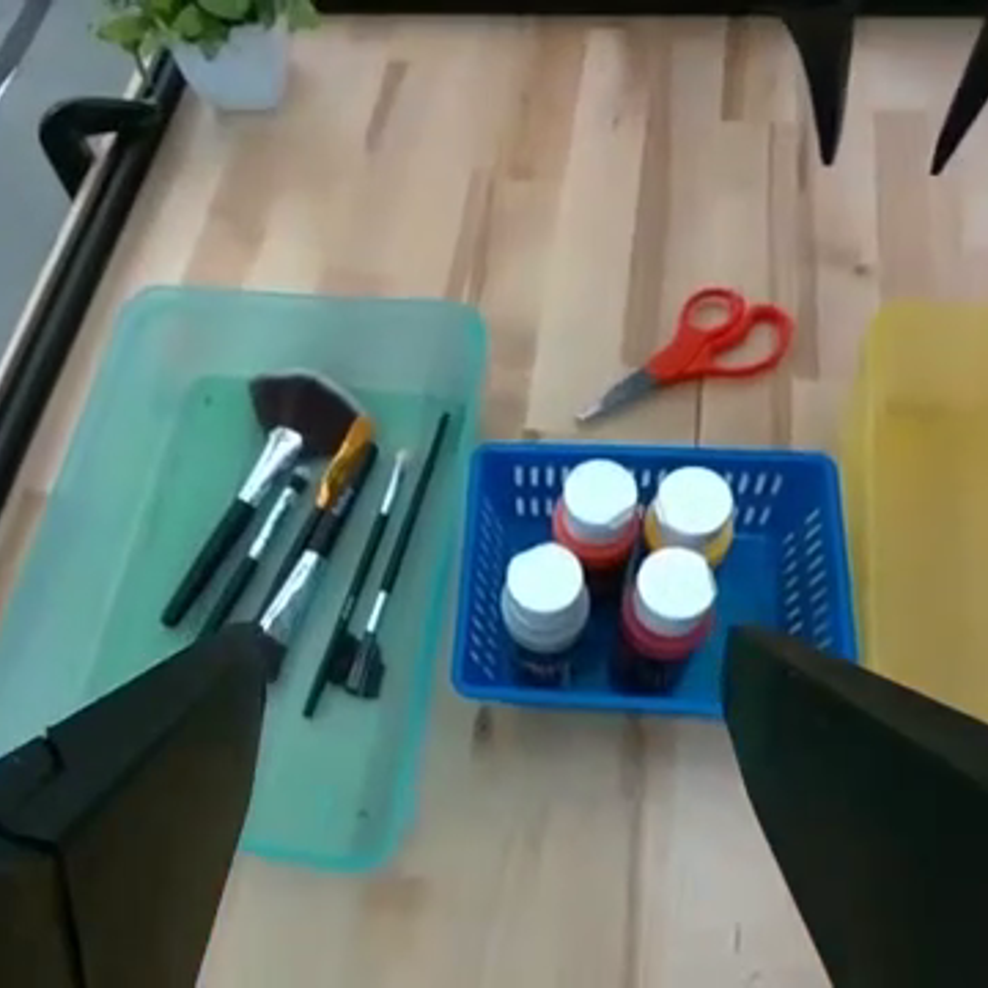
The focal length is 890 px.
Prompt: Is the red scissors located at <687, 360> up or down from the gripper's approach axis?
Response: It's down.

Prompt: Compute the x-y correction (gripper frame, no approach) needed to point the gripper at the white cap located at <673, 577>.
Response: The sideways and vertical offset from the gripper's axis to the white cap located at <673, 577> is 79 mm to the right and 75 mm down.

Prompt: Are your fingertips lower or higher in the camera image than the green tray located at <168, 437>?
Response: In the camera image, the fingertips appear lower than the green tray located at <168, 437>.

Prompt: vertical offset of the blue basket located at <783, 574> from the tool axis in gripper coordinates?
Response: You'd move 112 mm down.

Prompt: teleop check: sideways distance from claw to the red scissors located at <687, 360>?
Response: From here, 129 mm to the right.

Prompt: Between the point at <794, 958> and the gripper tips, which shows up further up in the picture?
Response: The gripper tips are further up in the picture.

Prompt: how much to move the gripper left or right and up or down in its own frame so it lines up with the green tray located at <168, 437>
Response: It's 148 mm to the left and 77 mm down in the gripper's frame.

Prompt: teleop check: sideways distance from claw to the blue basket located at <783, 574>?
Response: From here, 155 mm to the right.

